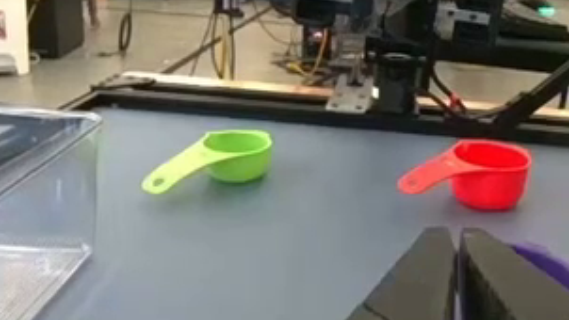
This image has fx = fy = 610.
1. What is the direct line distance between pixel (568, 185) and pixel (539, 31) (millimetres)? Leave out the unit.
572
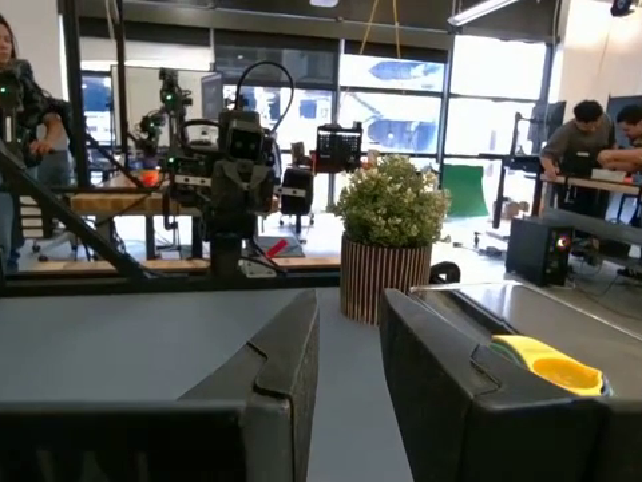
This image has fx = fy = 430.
2. What is the direct line distance between pixel (492, 202) and pixel (467, 228) (millimetres)? Leave out the unit.
367
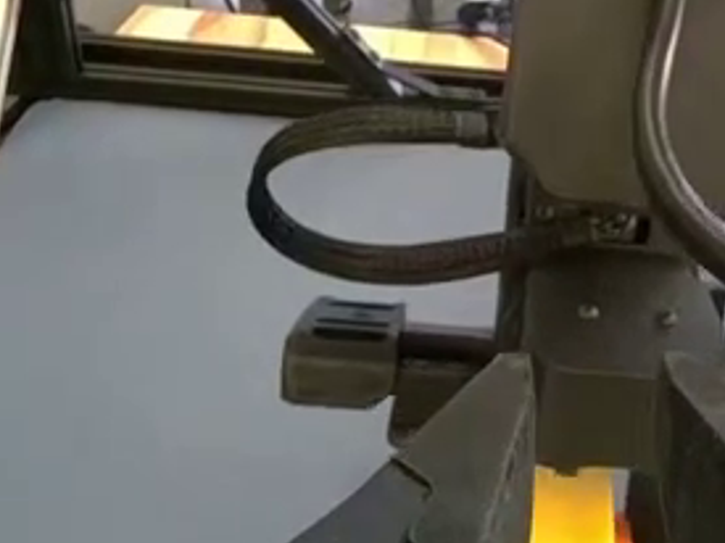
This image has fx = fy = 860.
3. What is the direct line distance between pixel (330, 217) and pixel (3, 330) (millimetres)? Leave out the unit.
170
